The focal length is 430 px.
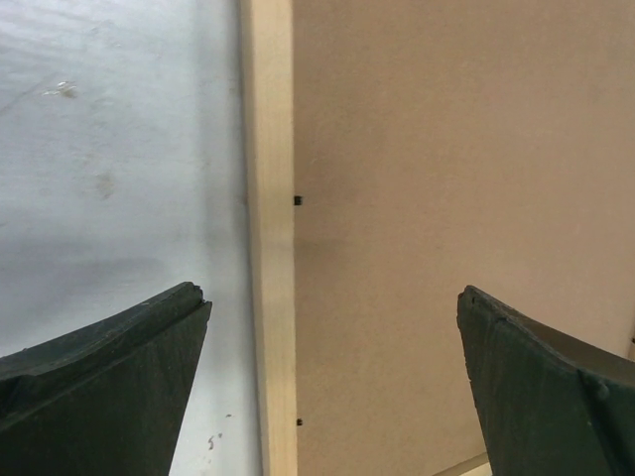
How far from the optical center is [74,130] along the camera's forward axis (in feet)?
0.48

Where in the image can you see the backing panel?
[481, 149]

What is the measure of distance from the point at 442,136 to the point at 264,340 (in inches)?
5.29

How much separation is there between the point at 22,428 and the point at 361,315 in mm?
179

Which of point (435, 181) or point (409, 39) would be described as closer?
point (409, 39)

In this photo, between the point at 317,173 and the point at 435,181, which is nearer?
the point at 317,173

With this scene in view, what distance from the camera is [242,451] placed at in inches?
9.46

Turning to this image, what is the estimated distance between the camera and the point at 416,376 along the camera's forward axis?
0.27 metres

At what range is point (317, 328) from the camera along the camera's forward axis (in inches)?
8.79

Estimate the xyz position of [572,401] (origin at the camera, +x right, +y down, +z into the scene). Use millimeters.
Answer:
(44, 28, 70)

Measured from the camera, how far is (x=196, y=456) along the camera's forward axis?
220 mm

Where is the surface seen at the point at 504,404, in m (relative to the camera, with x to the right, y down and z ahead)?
(0.046, 0.041, 0.102)

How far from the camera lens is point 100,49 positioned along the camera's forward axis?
0.471 feet

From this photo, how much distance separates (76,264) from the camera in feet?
0.52

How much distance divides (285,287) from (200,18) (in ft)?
0.38

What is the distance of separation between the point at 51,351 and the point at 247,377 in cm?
14.7

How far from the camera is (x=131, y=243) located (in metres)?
0.17

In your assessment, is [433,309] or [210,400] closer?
[210,400]
